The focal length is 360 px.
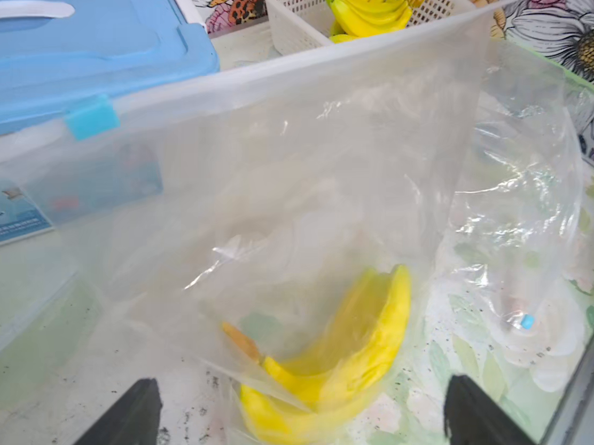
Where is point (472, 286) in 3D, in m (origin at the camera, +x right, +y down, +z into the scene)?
(0.220, 0.074, 0.450)

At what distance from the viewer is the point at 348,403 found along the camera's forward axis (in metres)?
0.294

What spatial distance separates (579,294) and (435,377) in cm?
24.9

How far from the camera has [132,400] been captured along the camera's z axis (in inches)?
3.47

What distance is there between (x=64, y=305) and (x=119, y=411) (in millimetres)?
344

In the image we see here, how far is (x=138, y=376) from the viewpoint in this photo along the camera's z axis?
13.66 inches

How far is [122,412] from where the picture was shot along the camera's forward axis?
84 millimetres

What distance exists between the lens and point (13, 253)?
38.7cm

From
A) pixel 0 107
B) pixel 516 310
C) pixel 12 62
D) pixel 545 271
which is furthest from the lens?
pixel 545 271

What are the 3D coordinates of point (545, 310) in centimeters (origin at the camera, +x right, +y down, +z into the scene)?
(31.2, 10.2, 44.9)

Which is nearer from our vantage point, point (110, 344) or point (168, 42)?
point (168, 42)

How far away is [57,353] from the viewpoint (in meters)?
0.347

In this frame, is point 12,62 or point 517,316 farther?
point 517,316

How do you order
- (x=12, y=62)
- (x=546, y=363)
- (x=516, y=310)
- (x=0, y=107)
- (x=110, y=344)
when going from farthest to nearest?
(x=516, y=310), (x=546, y=363), (x=110, y=344), (x=12, y=62), (x=0, y=107)

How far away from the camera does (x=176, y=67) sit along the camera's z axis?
30.6 cm

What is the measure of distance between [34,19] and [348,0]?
1.515 feet

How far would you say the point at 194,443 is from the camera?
32.8 centimetres

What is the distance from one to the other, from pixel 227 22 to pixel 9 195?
0.507 meters

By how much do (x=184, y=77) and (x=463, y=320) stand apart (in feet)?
1.271

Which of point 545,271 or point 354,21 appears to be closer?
point 545,271

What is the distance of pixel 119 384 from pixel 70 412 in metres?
0.041

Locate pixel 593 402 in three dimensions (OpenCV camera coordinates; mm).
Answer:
(327, 185, 399)

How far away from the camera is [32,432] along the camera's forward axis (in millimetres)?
315
